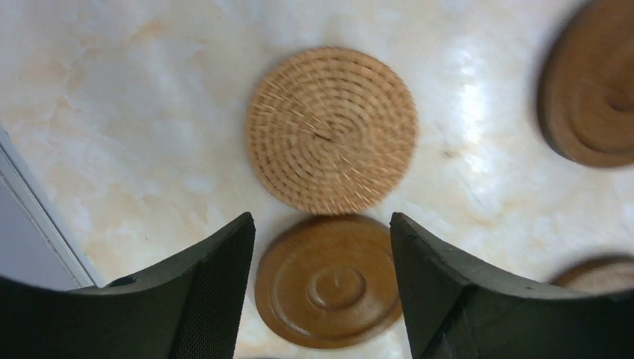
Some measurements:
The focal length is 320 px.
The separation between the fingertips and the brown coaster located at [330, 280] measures eight centimetres.
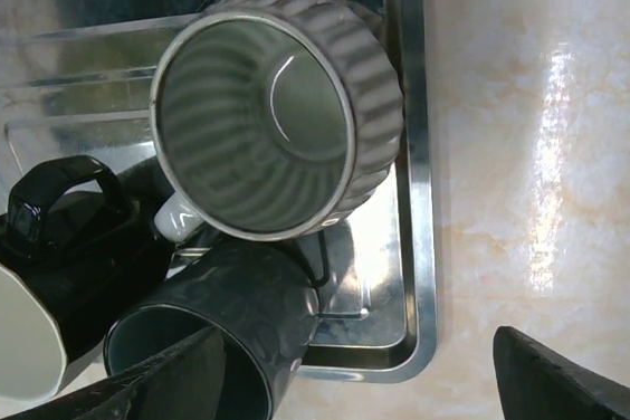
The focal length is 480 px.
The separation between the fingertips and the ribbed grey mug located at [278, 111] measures fifteen centimetres.
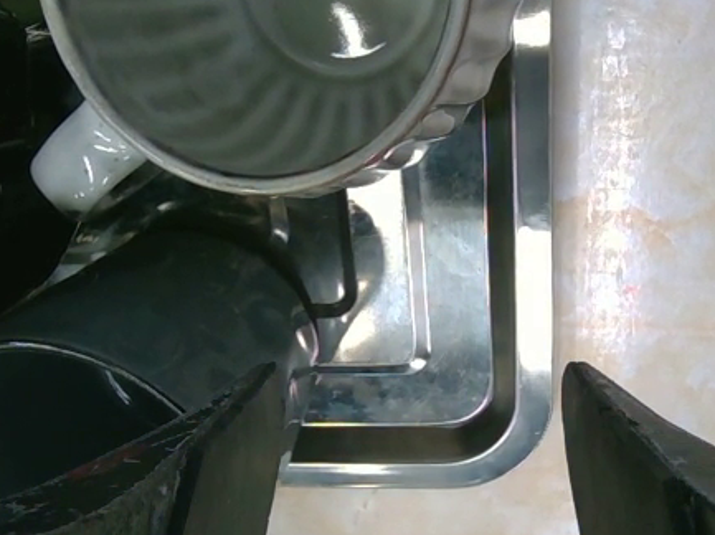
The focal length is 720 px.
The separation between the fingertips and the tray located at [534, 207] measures nine centimetres.
